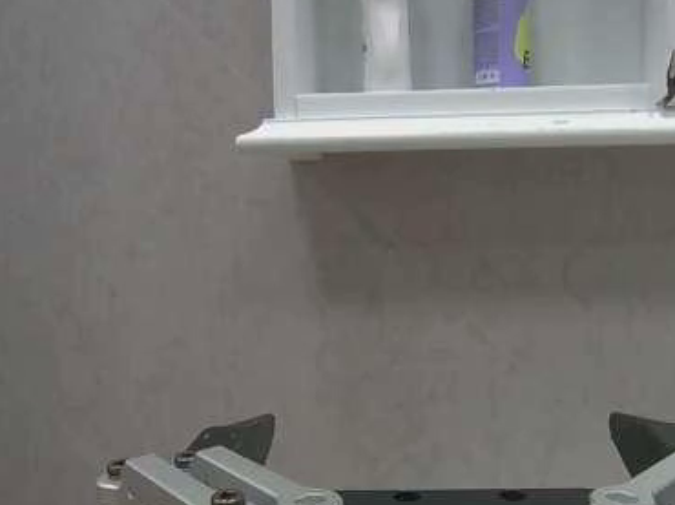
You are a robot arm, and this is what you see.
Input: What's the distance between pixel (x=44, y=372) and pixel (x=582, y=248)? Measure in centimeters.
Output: 52.2
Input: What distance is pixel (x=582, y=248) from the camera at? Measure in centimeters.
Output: 59.1
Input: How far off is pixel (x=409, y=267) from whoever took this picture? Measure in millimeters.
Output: 627
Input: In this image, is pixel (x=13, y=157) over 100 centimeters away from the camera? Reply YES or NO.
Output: NO
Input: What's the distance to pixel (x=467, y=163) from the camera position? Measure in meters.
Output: 0.608
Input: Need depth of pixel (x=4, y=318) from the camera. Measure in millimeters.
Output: 725
